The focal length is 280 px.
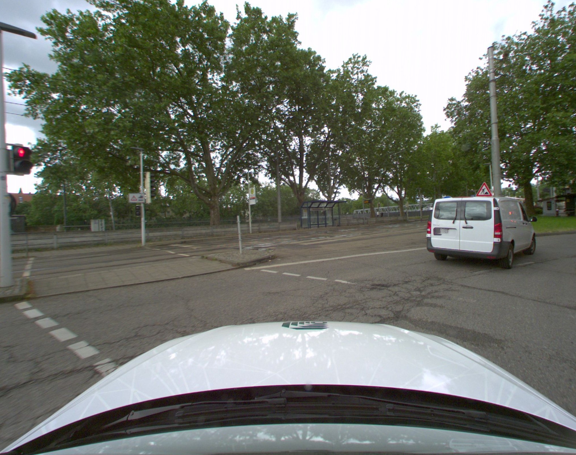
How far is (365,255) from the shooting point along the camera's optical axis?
9.00 m

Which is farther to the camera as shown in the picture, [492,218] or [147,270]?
[147,270]

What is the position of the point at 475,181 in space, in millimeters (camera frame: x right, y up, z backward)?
(52460, 12547, -74209)

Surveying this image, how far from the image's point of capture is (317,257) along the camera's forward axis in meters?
8.91

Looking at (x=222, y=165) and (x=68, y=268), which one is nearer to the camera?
(x=68, y=268)

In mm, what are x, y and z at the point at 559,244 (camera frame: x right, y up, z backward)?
(11224, -672, -10917)

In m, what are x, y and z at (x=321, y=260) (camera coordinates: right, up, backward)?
(1.04, -0.97, -8.41)

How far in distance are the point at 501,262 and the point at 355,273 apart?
3761 mm

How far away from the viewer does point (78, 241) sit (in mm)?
15052

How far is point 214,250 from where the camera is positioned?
1117 centimetres

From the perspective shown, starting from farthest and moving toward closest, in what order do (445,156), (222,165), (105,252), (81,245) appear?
1. (445,156)
2. (222,165)
3. (81,245)
4. (105,252)

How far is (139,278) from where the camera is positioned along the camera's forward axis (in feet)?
21.2

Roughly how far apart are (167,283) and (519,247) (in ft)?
30.9

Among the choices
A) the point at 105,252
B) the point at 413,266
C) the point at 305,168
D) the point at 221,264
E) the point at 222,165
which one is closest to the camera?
the point at 413,266

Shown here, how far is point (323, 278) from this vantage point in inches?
242

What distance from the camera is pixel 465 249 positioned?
22.3ft

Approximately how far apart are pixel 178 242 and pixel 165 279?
385 inches

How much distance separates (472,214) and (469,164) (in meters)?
26.7

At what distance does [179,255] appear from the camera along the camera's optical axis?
9991 millimetres

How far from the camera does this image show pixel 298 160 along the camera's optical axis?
32083mm

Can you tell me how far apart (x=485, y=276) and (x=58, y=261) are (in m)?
12.5

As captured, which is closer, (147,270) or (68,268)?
(147,270)

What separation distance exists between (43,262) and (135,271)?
5.22m
